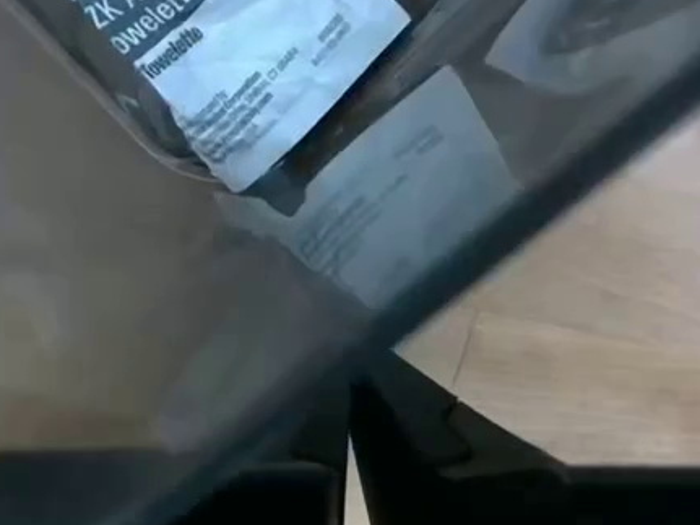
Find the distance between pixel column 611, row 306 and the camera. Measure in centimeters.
Around 11.0 centimeters.
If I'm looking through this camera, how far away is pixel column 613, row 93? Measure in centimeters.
Depth: 10.1 centimeters.
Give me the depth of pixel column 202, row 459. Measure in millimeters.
I'd estimate 119 millimeters.
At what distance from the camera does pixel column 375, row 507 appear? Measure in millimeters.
Its depth is about 85 millimeters.
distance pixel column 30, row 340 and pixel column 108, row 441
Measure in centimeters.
Best guess: 3.0 centimeters.
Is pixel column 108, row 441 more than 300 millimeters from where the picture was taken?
no
